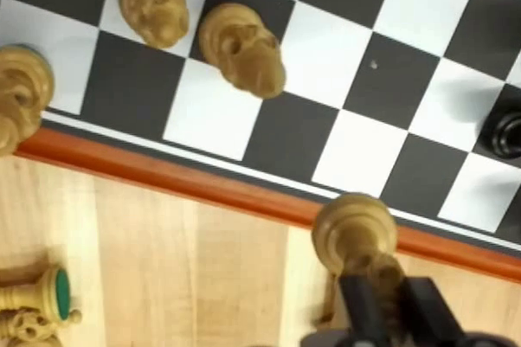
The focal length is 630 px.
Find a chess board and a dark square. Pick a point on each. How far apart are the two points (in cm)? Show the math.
Chess board: pixel (411, 20), depth ≈ 30.1 cm
Dark square: pixel (396, 70), depth ≈ 31.2 cm
Difference in the image plane ≈ 2.1 cm
Depth difference = 31.2 − 30.1 = 1.1 cm
Total distance = √(difference in the image plane² + depth difference²) = √(2.1² + 1.1²) = 2.4 cm
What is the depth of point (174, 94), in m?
0.294
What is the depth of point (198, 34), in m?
0.283
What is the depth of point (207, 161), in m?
0.312
